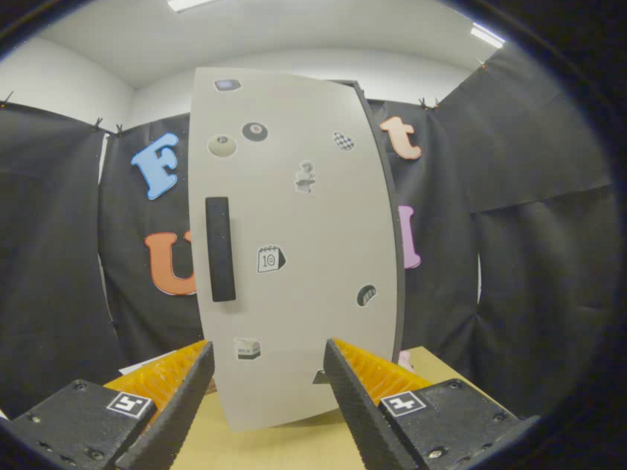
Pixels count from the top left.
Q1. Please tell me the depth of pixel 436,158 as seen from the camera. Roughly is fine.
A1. The depth is 1.00 meters.

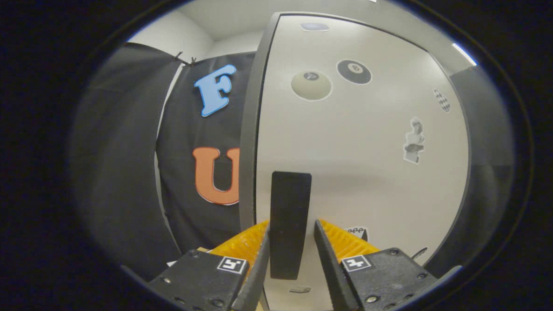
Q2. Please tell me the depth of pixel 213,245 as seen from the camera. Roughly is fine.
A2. The depth is 0.64 meters.

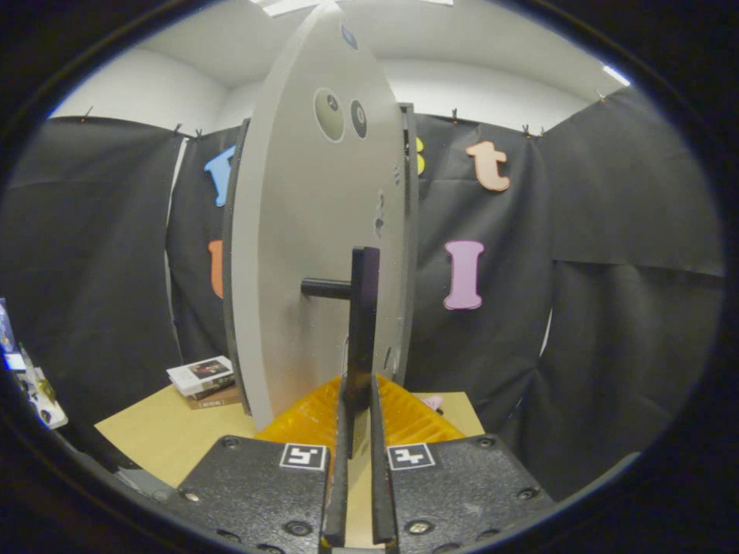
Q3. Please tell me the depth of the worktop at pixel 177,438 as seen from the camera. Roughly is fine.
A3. The depth is 0.39 meters.

